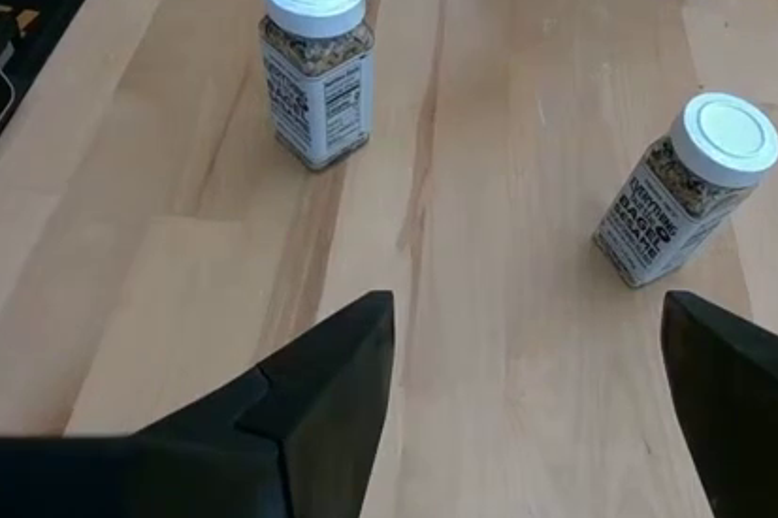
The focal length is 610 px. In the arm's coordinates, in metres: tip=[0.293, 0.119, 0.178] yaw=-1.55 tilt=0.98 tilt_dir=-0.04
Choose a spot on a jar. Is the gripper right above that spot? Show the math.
Jar: pixel (313, 32)
Spot straight below the gripper: (451, 501)
Offset right in the image ≈ -0.073 m
Offset up in the image ≈ 0.169 m
Image right, in the arm's axes = (cos(yaw), sin(yaw)) = (cos(-1.55), sin(-1.55)) = (0.021, -1.000)
Image up, in the arm's axes = (-sin(yaw), cos(yaw)) = (1.000, 0.021)
Move = offset right · image right + offset up · image up = -0.073 · (0.021, -1.000) + 0.169 · (1.000, 0.021) = (0.167, 0.077) m
Goal = tip + move = (0.293, 0.119) + (0.167, 0.077) = (0.460, 0.196) m
Distance to move = √(0.167² + 0.077²) = 0.184 m
Lined up (within 0.02 m)? 0.184 ≥ 0.02, so no
